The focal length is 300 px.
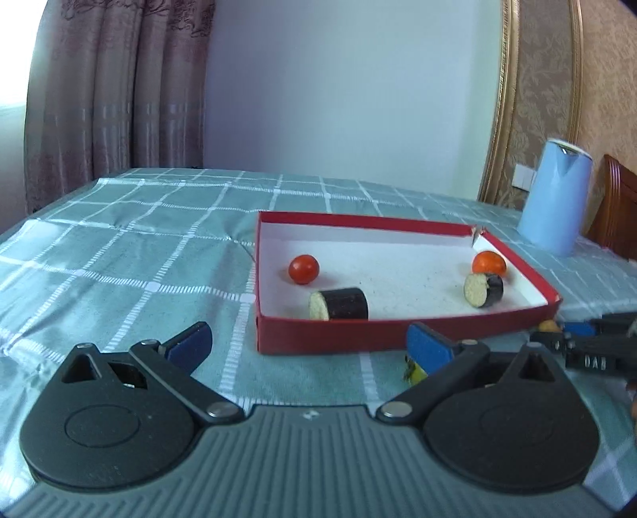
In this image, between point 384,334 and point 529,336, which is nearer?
point 384,334

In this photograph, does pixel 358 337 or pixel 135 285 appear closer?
pixel 358 337

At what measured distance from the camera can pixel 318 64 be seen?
104.3 cm

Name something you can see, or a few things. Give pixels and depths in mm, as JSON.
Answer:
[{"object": "cherry tomato", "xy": [303, 269], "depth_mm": 268}, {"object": "mandarin", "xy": [489, 263], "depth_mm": 308}, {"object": "checked tablecloth", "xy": [120, 247], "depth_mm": 291}, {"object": "red box", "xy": [398, 333], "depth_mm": 198}, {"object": "blue kettle", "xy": [555, 195], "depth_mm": 449}]

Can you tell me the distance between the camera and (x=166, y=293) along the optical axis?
0.236m

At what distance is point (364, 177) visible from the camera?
120.5 centimetres

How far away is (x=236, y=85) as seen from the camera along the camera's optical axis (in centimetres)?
113.8

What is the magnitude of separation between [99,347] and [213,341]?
3.47 inches

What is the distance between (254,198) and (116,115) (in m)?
0.641

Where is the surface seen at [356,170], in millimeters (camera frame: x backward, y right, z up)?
(-1200, 195, 341)

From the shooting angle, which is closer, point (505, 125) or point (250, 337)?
point (250, 337)

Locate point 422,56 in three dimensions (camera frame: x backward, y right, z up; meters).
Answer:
(-0.933, 0.445, 0.778)

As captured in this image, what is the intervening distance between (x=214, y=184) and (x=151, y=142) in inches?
24.24

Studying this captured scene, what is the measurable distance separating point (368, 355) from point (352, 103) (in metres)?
1.119

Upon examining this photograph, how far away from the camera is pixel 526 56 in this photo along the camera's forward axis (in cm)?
71.8

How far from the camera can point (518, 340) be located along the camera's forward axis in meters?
0.225

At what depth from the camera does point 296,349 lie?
0.633 ft

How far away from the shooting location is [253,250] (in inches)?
12.85
